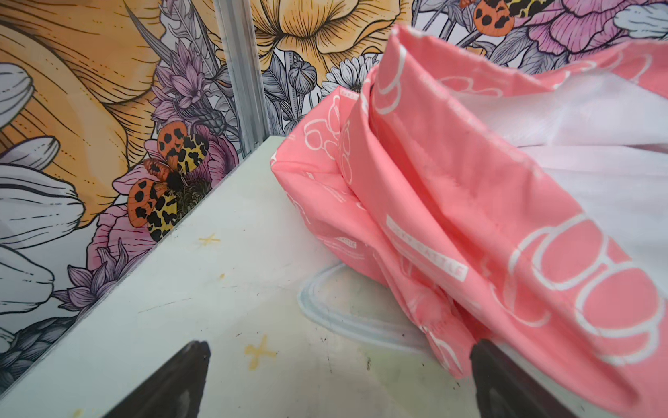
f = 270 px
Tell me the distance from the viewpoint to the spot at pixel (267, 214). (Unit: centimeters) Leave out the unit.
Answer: 32.0
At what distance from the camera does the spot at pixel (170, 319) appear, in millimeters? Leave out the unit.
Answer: 223
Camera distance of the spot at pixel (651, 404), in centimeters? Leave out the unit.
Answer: 7.2
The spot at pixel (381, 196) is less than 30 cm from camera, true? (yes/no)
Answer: yes
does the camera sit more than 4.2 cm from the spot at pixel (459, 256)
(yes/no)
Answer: yes
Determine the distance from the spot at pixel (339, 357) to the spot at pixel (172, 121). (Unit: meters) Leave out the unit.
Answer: 0.335
